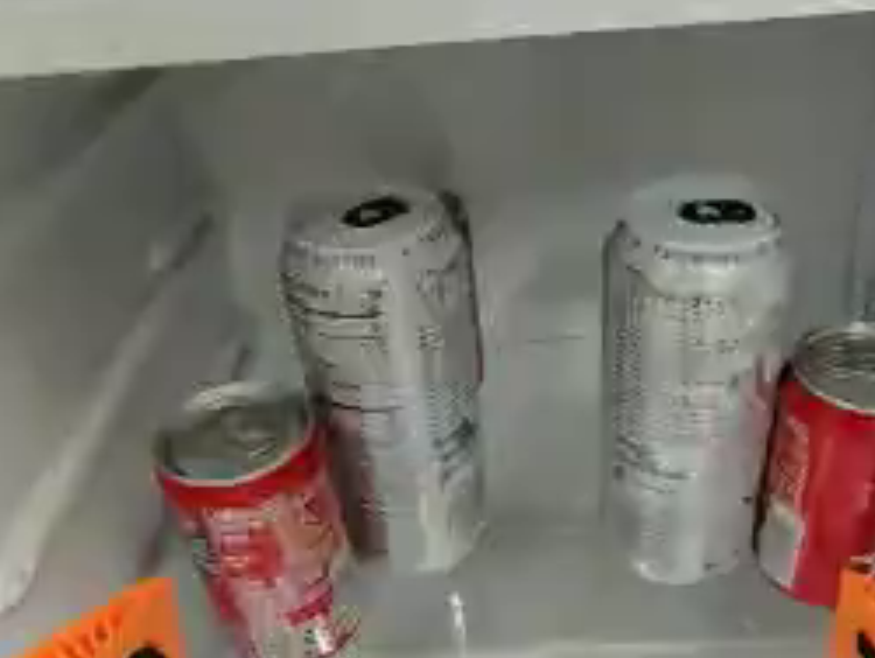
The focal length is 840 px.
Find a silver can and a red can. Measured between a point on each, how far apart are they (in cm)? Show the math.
Silver can: at (694, 250), depth ≈ 26.1 cm
Red can: at (866, 397), depth ≈ 28.5 cm
Offset across the image ≈ 7.8 cm
Depth offset = 28.5 - 26.1 = 2.4 cm
Straight-line distance = sqrt(offset across the image^2 + depth offset^2) = sqrt(7.8^2 + 2.4^2) = 8.2 cm
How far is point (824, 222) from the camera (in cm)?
48.3
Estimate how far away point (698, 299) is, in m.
0.266
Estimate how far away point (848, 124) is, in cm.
45.1
